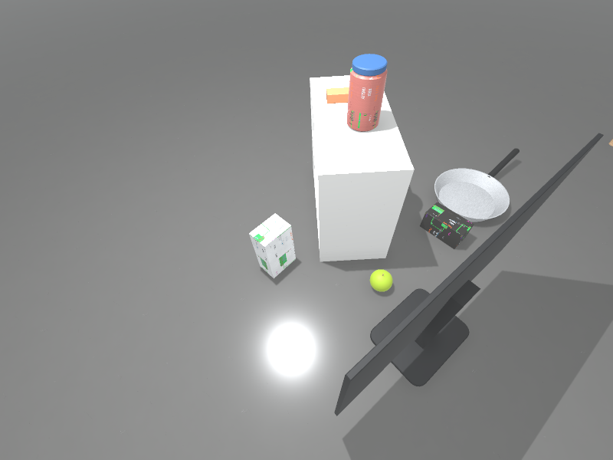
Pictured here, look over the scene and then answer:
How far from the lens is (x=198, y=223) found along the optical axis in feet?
3.40

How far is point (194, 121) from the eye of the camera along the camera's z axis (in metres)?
1.42

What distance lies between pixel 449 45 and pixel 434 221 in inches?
58.24

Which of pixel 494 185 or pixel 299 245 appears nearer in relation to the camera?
pixel 299 245

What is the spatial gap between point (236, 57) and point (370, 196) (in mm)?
1617

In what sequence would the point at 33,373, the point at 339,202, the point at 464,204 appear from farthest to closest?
the point at 464,204
the point at 33,373
the point at 339,202

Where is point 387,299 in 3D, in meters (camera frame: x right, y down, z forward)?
(0.230, 0.197, 0.837)

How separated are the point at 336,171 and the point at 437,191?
1.869ft

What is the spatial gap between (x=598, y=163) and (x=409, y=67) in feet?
3.27

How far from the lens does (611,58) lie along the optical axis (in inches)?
63.26

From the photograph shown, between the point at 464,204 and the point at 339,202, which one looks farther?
the point at 464,204

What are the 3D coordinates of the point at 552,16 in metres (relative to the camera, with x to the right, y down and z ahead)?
(1.661, -1.443, 1.989)

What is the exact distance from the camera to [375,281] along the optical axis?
2.682 feet

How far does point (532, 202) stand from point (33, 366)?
116.7cm

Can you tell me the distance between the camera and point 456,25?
1.97 m

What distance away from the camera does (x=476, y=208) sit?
101.6cm

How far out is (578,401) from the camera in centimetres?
66.9

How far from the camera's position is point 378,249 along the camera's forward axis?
0.88 metres

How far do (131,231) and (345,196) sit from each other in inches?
30.98

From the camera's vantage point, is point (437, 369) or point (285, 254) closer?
point (437, 369)

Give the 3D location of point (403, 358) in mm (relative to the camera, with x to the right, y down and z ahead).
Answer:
(241, 319, 732)

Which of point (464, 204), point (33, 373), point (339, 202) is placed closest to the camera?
point (339, 202)

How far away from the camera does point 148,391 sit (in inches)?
28.44
